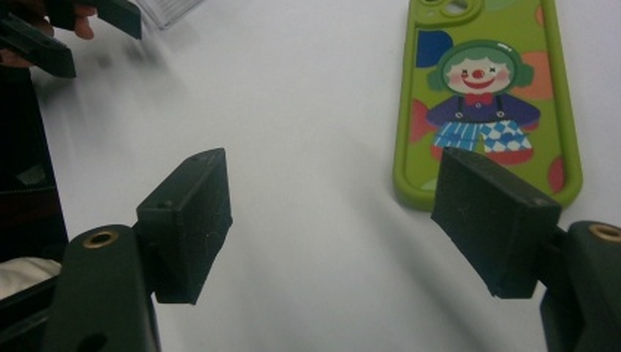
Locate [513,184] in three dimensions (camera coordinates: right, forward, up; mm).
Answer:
(50, 78, -2)

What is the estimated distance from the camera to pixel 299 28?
0.24 meters

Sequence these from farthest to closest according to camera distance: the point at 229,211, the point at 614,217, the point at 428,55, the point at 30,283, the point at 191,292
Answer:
the point at 30,283, the point at 428,55, the point at 614,217, the point at 229,211, the point at 191,292

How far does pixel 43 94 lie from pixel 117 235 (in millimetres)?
353

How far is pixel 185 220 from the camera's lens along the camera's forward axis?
2.81 inches

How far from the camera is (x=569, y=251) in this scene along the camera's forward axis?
0.07 metres

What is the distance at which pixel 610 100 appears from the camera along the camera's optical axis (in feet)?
0.48

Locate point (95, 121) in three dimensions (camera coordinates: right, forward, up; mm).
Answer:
(-184, 272, 47)

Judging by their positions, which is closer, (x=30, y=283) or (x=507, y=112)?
(x=507, y=112)

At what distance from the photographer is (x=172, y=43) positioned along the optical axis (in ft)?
0.95

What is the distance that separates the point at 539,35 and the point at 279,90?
0.495 ft

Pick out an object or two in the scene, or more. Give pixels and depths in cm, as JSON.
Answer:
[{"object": "case", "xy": [485, 96], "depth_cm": 15.7}]

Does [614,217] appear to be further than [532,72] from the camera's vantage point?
No

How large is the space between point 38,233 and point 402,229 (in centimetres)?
38.0

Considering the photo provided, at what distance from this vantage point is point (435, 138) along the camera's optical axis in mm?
155

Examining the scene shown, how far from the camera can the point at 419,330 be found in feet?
0.43

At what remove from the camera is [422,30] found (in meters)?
0.19

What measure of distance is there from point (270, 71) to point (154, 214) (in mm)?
181
